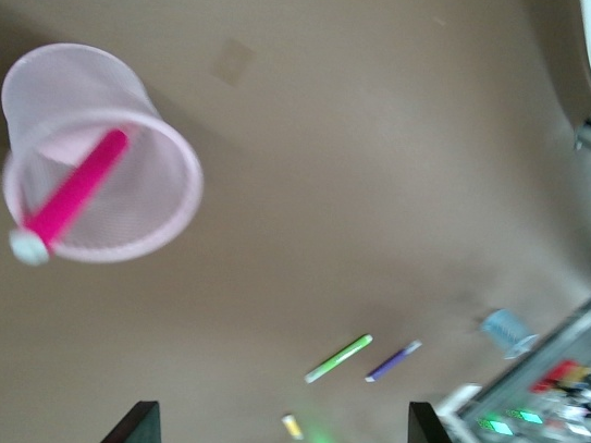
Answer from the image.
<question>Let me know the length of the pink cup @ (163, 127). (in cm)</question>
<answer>13.2</answer>
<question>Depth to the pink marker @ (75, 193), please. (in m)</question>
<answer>0.219</answer>
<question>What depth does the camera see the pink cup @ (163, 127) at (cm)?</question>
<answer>20.7</answer>
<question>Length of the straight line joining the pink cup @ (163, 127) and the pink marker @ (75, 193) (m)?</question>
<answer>0.060</answer>
